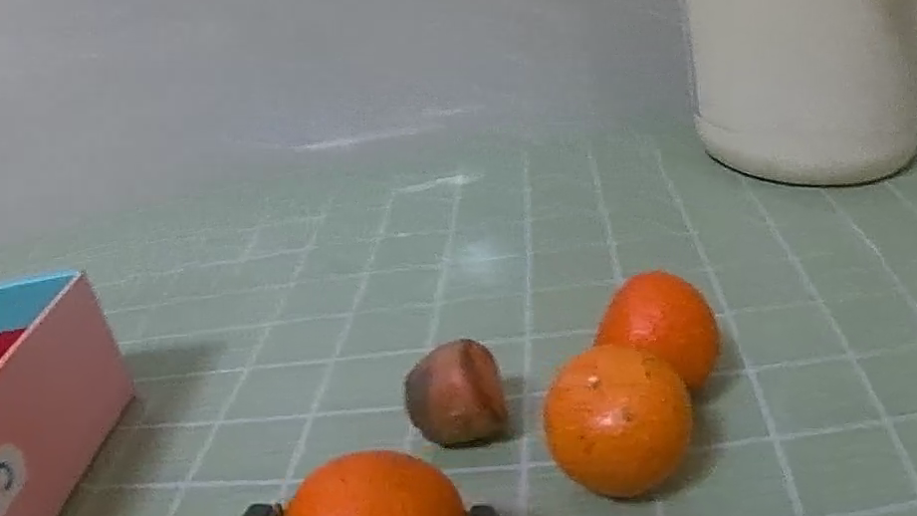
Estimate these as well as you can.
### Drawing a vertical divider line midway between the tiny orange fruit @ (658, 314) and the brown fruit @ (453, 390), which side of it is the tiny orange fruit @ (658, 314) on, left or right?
right

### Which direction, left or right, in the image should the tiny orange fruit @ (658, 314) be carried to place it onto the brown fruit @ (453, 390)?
left

